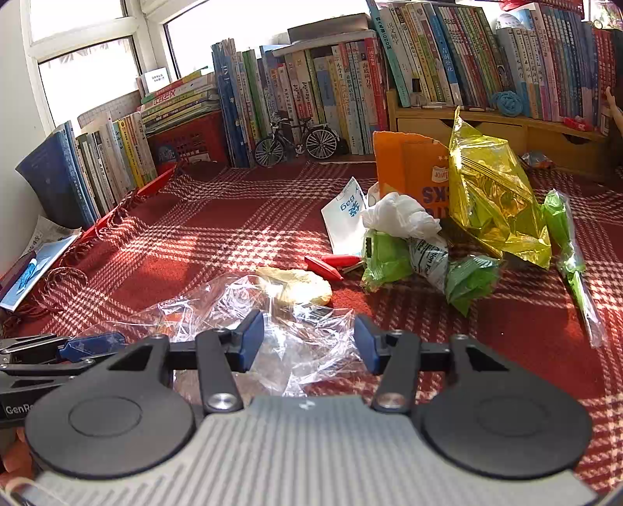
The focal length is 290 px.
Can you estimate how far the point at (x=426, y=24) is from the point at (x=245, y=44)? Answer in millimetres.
367 mm
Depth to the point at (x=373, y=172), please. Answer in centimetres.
46.1 cm
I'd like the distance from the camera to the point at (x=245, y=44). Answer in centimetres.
48.9 cm
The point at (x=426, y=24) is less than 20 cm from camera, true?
nope
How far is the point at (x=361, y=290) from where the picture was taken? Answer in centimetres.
25.3 cm
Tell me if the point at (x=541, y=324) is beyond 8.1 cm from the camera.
yep
